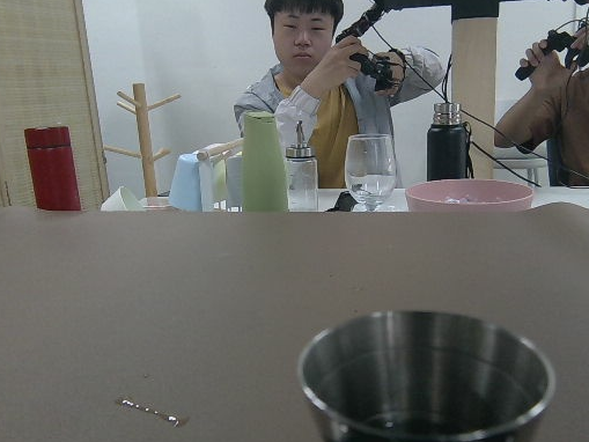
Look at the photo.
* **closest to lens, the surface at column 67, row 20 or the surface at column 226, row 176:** The surface at column 226, row 176
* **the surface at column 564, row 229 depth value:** 22.5 inches
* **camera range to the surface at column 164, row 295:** 18.2 inches
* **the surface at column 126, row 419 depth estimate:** 11.4 inches
